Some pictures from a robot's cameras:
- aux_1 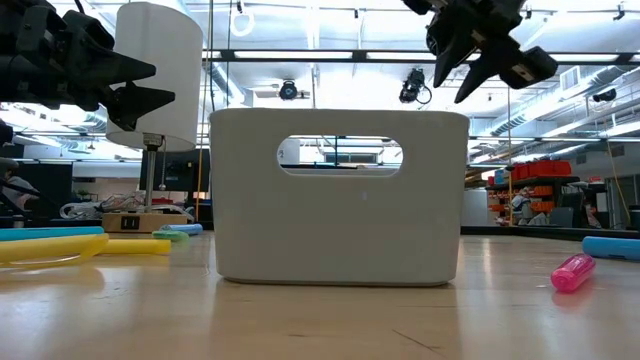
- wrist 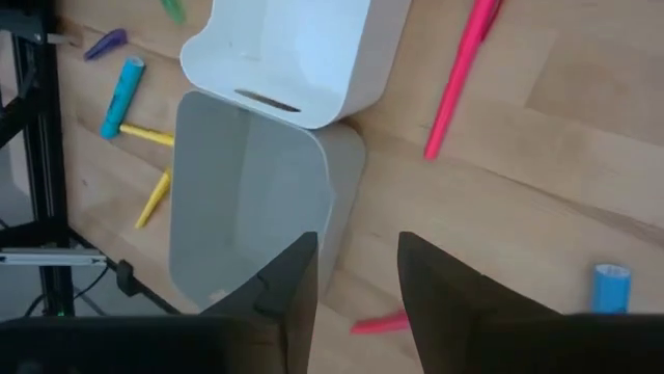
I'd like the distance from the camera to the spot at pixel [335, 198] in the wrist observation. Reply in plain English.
The spot at pixel [335, 198] in the wrist observation sits about 24.0 centimeters away.
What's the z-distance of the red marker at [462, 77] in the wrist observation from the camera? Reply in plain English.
Estimated at 22.9 centimeters.
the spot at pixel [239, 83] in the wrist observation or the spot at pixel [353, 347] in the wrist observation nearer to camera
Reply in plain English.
The spot at pixel [239, 83] in the wrist observation, I think.
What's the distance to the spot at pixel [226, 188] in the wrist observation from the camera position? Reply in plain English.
Roughly 34.1 centimeters from the viewpoint.
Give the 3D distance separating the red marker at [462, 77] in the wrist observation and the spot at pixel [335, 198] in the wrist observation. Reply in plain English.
Straight line: 12.0 centimeters.
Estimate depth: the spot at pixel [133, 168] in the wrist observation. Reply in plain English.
It's roughly 44.6 centimeters from the lens.
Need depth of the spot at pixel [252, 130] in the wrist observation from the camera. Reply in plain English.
The depth is 33.3 centimeters.
